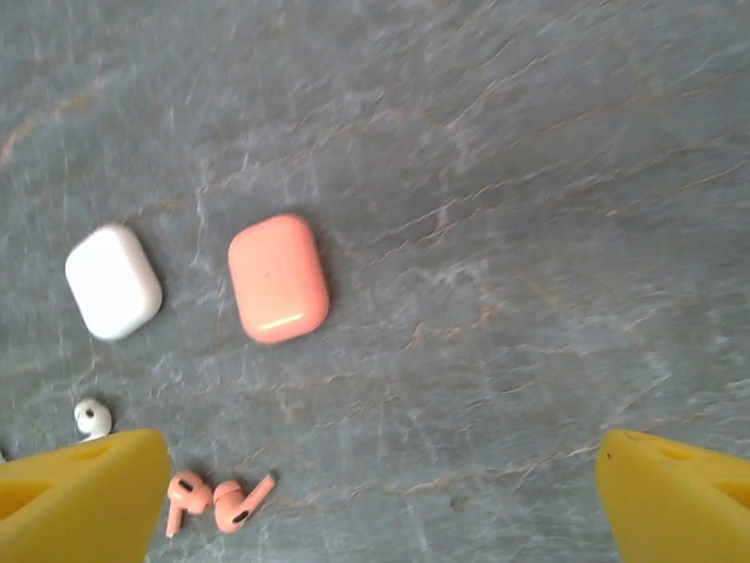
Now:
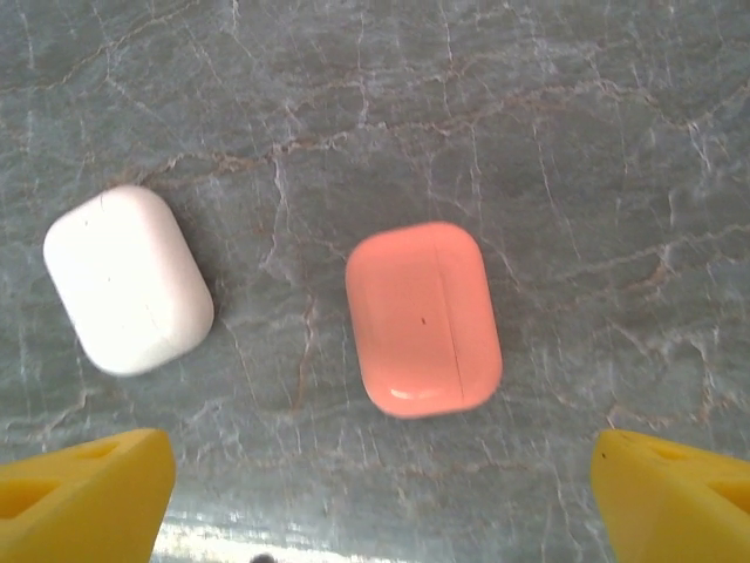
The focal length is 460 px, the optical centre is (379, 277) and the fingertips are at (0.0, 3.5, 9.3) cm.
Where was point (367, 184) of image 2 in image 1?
[250, 203]
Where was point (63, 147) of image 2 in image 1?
[82, 212]
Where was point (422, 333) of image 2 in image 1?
[270, 283]
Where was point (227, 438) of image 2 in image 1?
[175, 378]
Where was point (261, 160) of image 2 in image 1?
[189, 199]
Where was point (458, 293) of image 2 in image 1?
[289, 255]
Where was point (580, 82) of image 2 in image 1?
[375, 113]
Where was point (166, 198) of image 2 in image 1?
[137, 232]
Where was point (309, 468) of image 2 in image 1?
[224, 393]
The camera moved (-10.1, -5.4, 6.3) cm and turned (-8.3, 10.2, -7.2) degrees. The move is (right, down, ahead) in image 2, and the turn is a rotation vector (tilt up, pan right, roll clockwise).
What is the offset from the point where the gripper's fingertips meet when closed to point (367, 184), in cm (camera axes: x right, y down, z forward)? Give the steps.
Match in image 1: (250, 203)
Lens distortion: small
Without the rotation = (250, 203) rotated by (8.3, -10.2, 7.2) degrees = (165, 102)
Disparity in x = 165 - 367 = -202 px
Pixels from centre = 165 - 379 = -214 px
Depth = (focal length × move right - pixels from centre × move ahead) / disparity = (460 × (-10.1) - (-214) × 6.3) / (-202) = (-4646 - (-1348.2)) / (-202) = -3297.8 / (-202) = 16.3 cm
Right of the camera = (x - centre x) × depth / focal length = (367 - 379) × 16.3 / 460 = -0.4 cm
Down from the camera = (y - centre y) × depth / focal length = (184 - 277) × 16.3 / 460 = -3.3 cm
Offset = (right, down, depth) - fingertips = (-0.4, -3.3, 16.3) - (0.0, 3.5, 9.3) = (-0.4, -6.8, 7.0) cm
Between the fingers? no
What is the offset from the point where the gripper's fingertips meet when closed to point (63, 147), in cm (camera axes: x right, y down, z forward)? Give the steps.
Match in image 1: (82, 212)
Lens distortion: small
Without the rotation = (82, 212) rotated by (8.3, -10.2, 7.2) degrees = (-49, 76)
Disparity in x = -49 - 63 = -112 px
Pixels from centre = -49 - 379 = -428 px
Depth = (focal length × move right - pixels from centre × move ahead) / disparity = (460 × (-10.1) - (-428) × 6.3) / (-112) = (-4646 - (-2696.4)) / (-112) = -1949.6 / (-112) = 17.4 cm
Right of the camera ≈ -12.1 cm
Down from the camera ≈ -5.0 cm
Offset = (right, down, depth) - fingertips = (-12.1, -5.0, 17.4) - (0.0, 3.5, 9.3) = (-12.1, -8.5, 8.1) cm
Between the fingers? no
